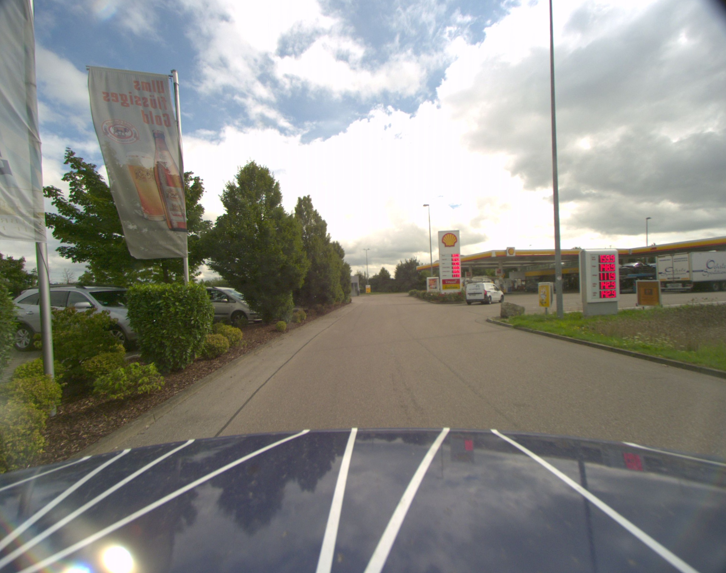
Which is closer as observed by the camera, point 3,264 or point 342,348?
point 342,348

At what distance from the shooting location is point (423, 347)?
7393mm

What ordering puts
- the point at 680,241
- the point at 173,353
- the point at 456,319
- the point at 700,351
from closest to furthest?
the point at 173,353 < the point at 700,351 < the point at 456,319 < the point at 680,241

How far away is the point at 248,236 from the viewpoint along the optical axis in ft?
27.6

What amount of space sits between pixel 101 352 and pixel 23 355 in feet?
2.66

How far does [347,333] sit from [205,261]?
248 inches

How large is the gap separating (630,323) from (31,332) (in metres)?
12.7

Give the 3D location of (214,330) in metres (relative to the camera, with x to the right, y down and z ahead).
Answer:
(-4.47, 1.34, 7.99)

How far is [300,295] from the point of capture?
585 inches

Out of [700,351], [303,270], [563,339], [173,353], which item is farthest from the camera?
[303,270]

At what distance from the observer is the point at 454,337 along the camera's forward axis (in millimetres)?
8551

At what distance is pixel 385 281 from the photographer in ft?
258

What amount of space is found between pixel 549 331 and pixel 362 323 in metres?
7.05

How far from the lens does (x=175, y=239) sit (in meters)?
6.08

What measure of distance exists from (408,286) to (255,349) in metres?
72.4

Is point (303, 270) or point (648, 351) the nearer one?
point (648, 351)

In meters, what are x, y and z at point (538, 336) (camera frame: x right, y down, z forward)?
(5.25, 1.52, 8.29)

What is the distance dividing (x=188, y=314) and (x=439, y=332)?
771 centimetres

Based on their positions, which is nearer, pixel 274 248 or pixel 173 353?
pixel 173 353

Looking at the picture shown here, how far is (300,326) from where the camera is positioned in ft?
37.7

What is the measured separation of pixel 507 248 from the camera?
34.6m

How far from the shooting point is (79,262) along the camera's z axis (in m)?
9.19

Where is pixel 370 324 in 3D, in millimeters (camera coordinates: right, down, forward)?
(294, 1710, 12309)
